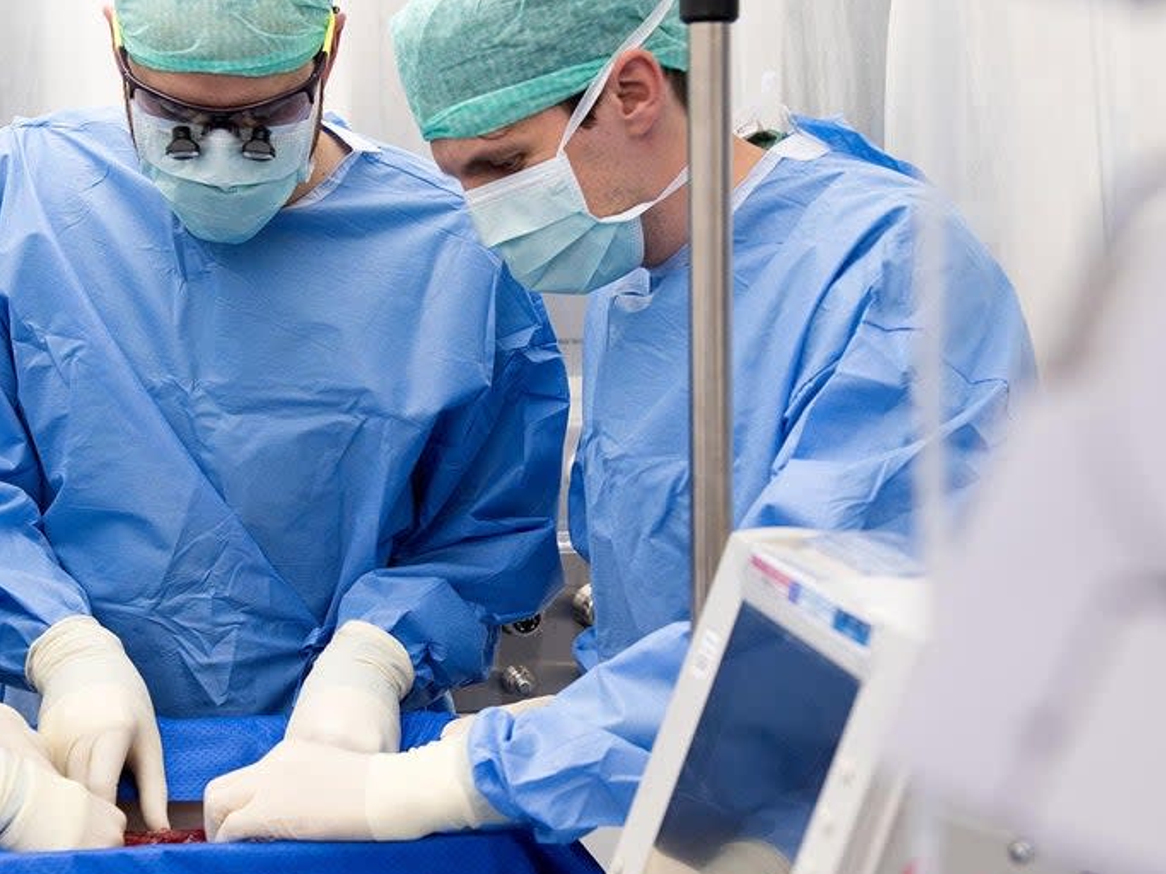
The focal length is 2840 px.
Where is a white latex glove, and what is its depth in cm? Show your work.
Position in the image: (350, 792)
Opposite edges: (207, 803), (475, 784)
Span in pixels = √((475 − 207)² + (803 − 784)²) = 269 px
Actual span ≈ 18.0 cm
Depth = focal length × actual span / span in pixels = 2840 × 18.0 / 269 = 190.0 cm
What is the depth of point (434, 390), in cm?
226.2
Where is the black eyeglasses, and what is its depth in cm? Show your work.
Position in the image: (229, 115)
Opposite edges: (125, 104), (320, 99)
Span in pixels = √((320 − 125)² + (104 − 99)²) = 195 px
Actual span ≈ 14.8 cm
Depth = focal length × actual span / span in pixels = 2840 × 14.8 / 195 = 215.5 cm
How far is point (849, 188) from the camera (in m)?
2.012
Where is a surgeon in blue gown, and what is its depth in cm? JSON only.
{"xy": [617, 233], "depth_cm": 207.6}
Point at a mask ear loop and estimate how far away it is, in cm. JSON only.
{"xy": [615, 60], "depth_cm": 204.7}
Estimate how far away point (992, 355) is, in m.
1.880
